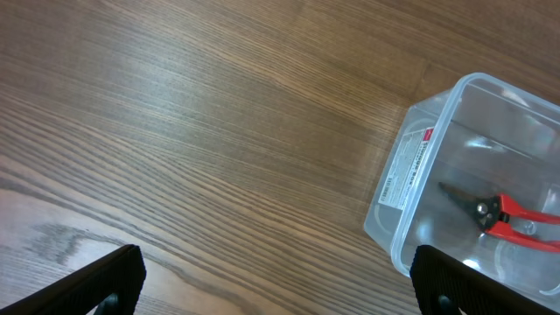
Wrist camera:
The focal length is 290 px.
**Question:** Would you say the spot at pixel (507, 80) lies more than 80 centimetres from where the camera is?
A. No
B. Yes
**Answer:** A. No

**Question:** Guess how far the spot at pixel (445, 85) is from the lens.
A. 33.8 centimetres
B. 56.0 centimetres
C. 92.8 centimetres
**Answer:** A. 33.8 centimetres

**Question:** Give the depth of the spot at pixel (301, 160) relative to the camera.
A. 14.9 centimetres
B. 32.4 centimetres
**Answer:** B. 32.4 centimetres

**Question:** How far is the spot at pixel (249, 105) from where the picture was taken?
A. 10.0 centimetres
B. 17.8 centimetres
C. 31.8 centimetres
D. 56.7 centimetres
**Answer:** C. 31.8 centimetres

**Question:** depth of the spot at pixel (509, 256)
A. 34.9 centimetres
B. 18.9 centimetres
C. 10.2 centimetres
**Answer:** A. 34.9 centimetres

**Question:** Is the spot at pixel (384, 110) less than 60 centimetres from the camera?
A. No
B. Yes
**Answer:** B. Yes

